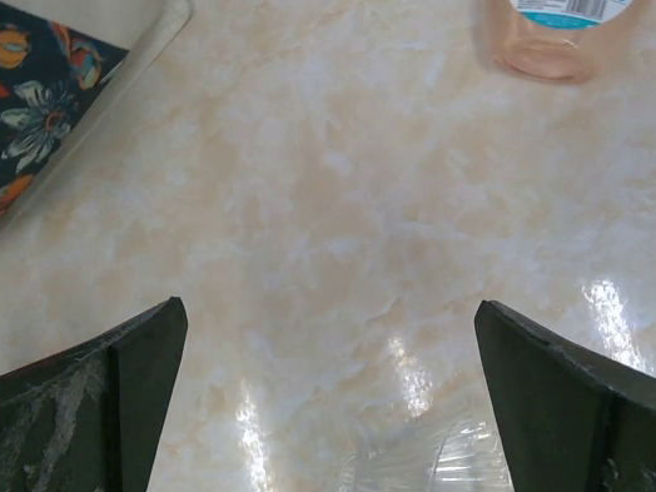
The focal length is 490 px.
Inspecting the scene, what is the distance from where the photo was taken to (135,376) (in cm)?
11.4

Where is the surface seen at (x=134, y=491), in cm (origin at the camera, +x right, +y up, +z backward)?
(-4.5, -5.7, -11.4)

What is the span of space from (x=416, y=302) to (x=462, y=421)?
76 mm

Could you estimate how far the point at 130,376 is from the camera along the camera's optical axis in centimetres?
11.1

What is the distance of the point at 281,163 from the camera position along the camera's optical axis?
13.77 inches

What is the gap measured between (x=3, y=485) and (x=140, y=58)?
38.6 cm

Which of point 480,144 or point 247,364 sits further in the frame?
point 247,364

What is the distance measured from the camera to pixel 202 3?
1.267 feet

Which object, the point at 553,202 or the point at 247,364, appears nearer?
the point at 553,202

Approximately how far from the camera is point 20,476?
7.3cm

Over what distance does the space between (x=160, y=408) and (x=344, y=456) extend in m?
0.214

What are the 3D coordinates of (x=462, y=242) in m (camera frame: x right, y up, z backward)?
(0.084, 0.002, -0.303)

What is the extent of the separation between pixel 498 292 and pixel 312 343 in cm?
12.5

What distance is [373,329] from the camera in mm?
316

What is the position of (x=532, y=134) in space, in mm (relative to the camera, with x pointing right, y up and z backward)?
(125, 68, -294)

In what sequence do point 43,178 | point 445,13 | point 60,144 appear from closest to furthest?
point 445,13 < point 60,144 < point 43,178

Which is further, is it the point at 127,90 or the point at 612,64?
the point at 127,90

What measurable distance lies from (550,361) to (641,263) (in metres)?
0.215

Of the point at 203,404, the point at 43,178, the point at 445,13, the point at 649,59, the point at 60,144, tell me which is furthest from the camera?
the point at 43,178

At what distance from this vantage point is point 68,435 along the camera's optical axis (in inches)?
3.39

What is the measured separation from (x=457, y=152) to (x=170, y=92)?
0.751ft

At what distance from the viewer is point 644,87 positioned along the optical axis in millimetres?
276

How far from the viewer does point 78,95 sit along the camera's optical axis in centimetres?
35.0
